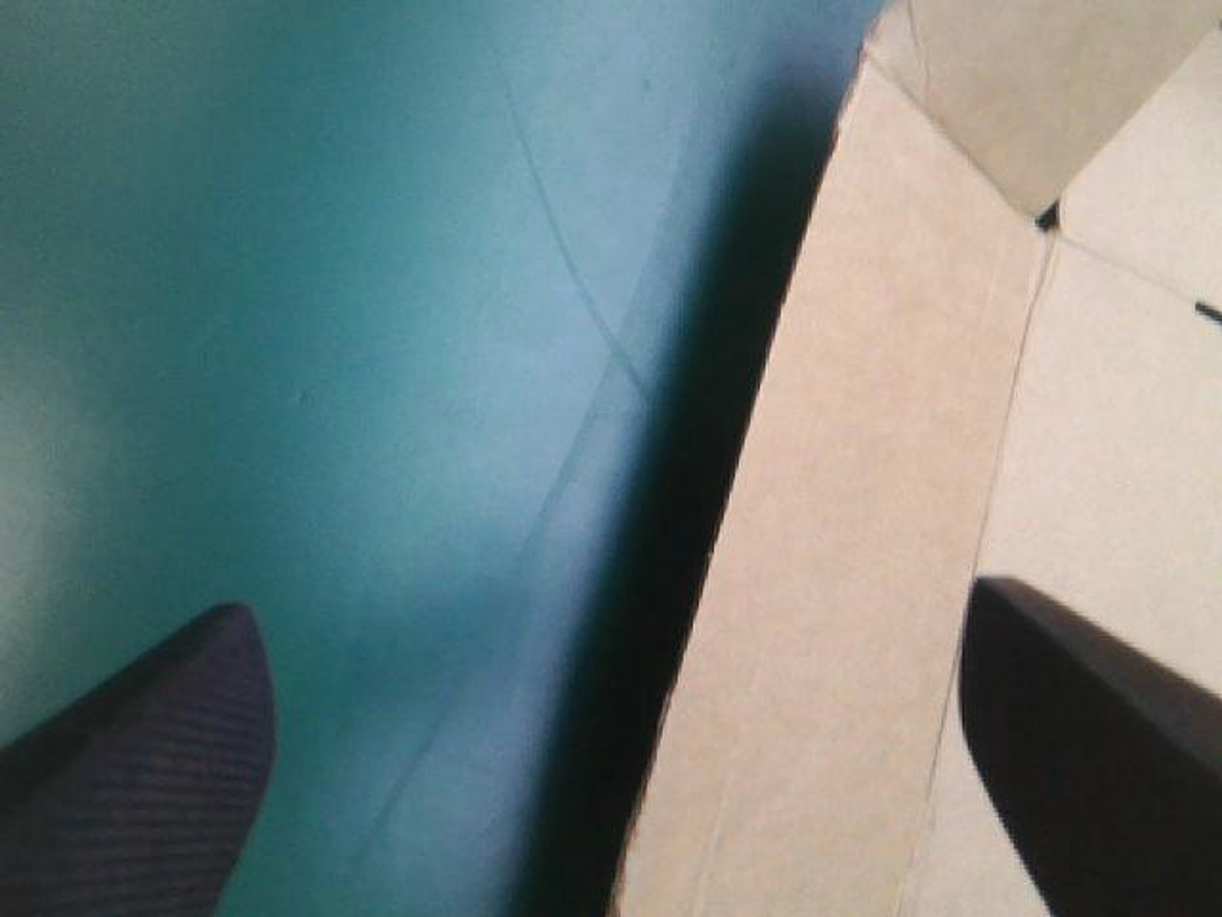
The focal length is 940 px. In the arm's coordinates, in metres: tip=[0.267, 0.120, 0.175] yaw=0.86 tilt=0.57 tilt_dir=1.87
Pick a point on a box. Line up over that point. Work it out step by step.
Box: at (990, 402)
Spot straight below the gripper: (471, 600)
Gap right in the picture ≈ 0.148 m
Gap up in the picture ≈ 0.047 m
Picture right, in the arm's axes = (cos(yaw), sin(yaw)) = (cos(0.86), sin(0.86)) = (0.652, 0.758)
Picture up, in the arm's axes = (-sin(yaw), cos(yaw)) = (-0.758, 0.652)
Move = gap right × picture right + gap up × picture up = 0.148 × (0.652, 0.758) + 0.047 × (-0.758, 0.652) = (0.061, 0.143) m
Target = tip + move = (0.267, 0.120) + (0.061, 0.143) = (0.328, 0.263) m
Distance to move = √(0.061² + 0.143²) = 0.155 m
Lined up before moving (within 0.02 m)? 0.155 ≥ 0.02, so no
